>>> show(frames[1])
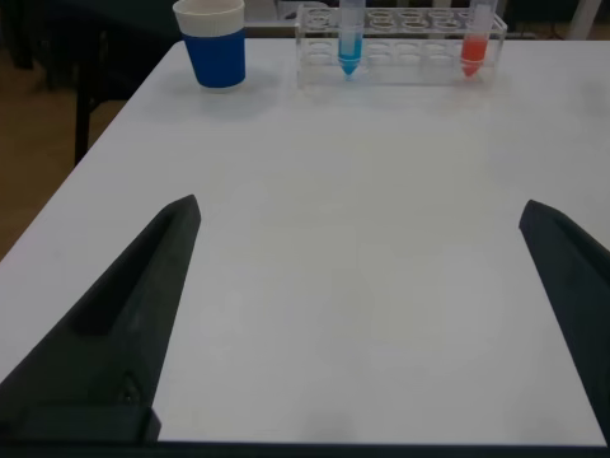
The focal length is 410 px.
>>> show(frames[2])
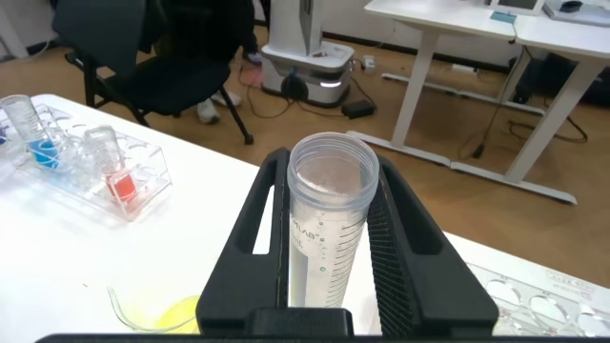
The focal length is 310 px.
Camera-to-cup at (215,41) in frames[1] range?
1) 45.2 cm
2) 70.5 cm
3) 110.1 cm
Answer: 1
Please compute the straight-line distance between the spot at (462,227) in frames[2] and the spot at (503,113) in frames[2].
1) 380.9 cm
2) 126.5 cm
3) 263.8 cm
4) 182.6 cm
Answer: 2
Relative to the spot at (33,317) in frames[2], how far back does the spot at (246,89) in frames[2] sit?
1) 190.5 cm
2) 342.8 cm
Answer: 1
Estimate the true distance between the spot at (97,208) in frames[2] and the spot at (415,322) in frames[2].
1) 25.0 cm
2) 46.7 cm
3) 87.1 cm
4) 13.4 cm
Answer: 2
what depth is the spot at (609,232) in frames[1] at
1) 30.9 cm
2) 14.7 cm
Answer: 1
